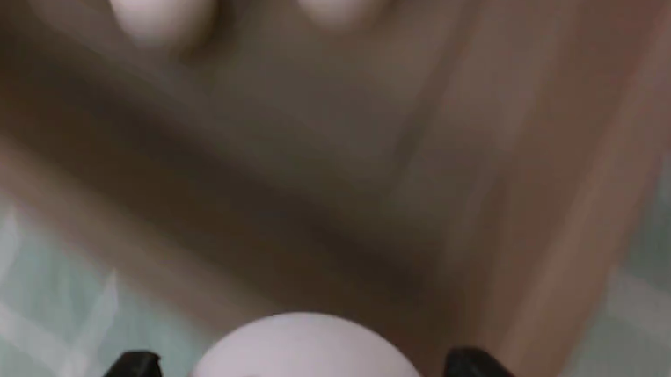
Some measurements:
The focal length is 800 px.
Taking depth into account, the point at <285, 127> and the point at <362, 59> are 4 centimeters apart.
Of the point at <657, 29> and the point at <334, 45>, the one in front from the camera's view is the point at <657, 29>.
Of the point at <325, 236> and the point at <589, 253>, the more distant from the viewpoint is the point at <325, 236>.
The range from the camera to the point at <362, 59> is 28 centimeters.
